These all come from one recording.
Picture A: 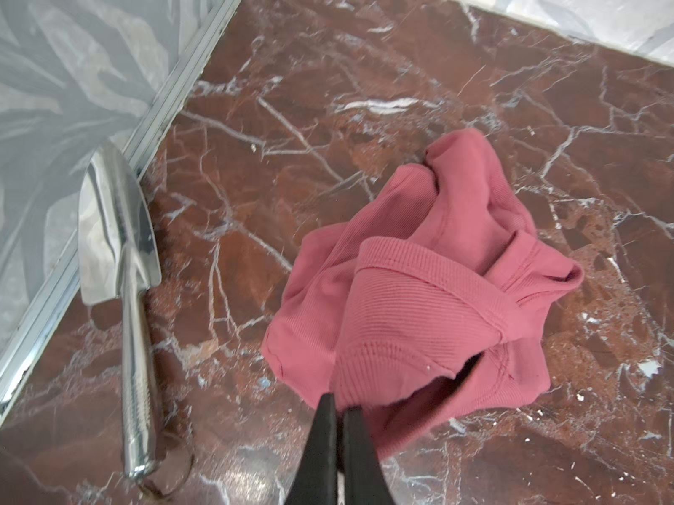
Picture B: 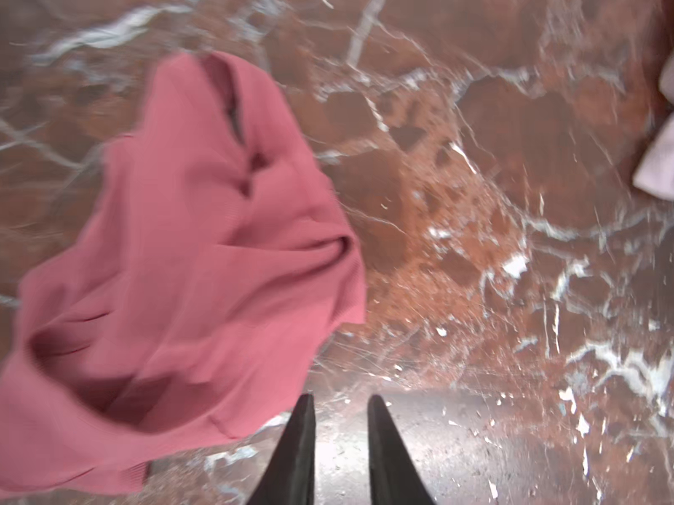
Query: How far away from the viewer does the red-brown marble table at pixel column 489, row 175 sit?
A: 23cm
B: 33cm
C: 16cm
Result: A
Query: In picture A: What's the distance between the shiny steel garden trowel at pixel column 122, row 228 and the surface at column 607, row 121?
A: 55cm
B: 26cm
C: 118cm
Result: A
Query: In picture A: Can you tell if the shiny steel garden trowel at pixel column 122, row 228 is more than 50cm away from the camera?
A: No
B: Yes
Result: A
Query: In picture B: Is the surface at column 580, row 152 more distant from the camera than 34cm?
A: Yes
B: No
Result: B
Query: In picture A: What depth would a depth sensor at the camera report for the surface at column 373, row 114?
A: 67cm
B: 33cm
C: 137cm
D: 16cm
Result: B
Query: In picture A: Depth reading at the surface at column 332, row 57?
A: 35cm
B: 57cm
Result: A
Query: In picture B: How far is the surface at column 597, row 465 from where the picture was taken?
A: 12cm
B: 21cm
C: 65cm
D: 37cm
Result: B
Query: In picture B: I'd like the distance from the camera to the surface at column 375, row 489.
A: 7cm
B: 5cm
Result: A
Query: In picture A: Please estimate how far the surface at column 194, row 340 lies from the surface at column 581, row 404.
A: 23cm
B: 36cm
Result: B
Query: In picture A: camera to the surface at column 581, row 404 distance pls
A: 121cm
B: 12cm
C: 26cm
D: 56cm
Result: C
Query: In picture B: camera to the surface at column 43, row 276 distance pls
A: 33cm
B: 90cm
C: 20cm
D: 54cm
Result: C
